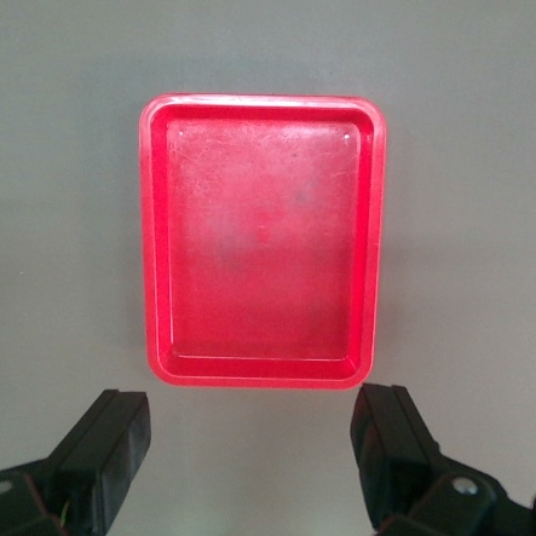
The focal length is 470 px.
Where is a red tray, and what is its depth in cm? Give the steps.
Position in the image: (261, 240)
Edges: (257, 386), (263, 96)
Size in the image = sqrt((263 - 257)^2 + (386 - 96)^2) = 290 px
Physical size ≈ 33.2 cm
Distance = focal length * physical size / size in the image = 470 * 33.2 / 290 = 53.8 cm
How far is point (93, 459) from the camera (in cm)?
13.3
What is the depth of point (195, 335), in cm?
57.3
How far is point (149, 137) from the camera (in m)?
0.505
